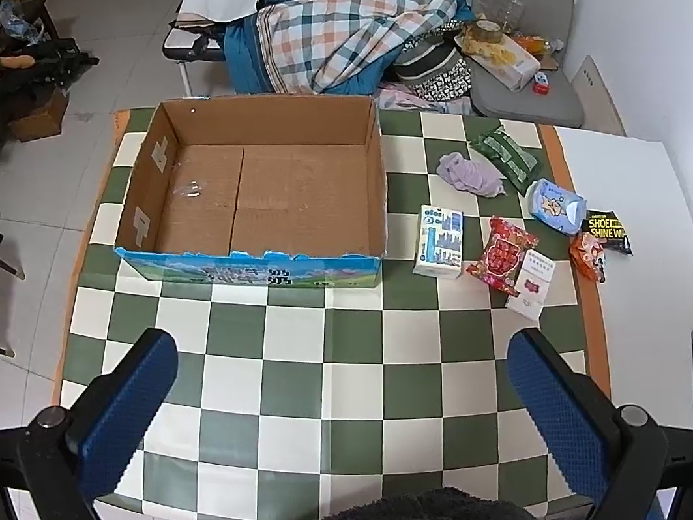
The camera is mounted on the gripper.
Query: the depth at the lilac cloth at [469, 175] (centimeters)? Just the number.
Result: 62.5
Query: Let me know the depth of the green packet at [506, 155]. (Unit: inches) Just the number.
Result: 25.4
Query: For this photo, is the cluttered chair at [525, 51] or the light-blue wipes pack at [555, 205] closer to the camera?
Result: light-blue wipes pack
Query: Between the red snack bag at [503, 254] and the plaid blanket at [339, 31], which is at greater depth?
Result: plaid blanket
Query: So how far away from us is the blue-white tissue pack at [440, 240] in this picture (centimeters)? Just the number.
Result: 55.1
